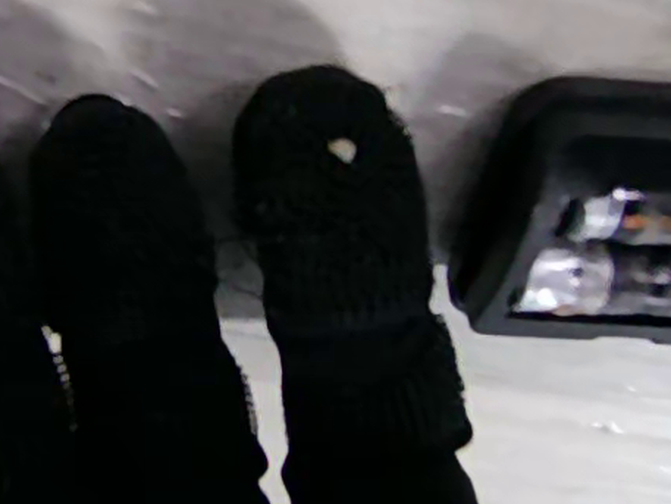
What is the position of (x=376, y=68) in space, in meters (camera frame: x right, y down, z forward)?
(0.004, -0.020, 0.088)

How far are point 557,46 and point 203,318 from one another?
4.7cm

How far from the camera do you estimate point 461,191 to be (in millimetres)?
102

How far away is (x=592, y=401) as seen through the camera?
0.483 ft

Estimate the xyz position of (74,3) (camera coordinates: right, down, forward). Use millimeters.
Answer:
(-26, -25, 76)

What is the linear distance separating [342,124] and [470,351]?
57 millimetres

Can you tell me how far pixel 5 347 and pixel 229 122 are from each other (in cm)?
3.5

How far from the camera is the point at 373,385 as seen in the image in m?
0.092

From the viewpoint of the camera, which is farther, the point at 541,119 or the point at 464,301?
the point at 464,301

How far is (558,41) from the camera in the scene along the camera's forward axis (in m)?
0.085

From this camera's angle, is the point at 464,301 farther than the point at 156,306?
Yes

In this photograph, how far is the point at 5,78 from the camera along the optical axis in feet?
0.272

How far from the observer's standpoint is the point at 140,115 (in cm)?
8.7

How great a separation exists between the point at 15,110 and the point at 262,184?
0.095 feet

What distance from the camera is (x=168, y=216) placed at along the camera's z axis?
0.087m

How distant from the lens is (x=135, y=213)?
86 mm

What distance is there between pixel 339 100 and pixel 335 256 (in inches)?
0.67

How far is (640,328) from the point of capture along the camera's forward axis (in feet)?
0.352

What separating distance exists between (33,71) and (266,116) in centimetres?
2.6

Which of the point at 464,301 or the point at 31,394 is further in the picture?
the point at 464,301

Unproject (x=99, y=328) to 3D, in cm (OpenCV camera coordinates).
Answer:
(-2.6, 0.8, 8.5)
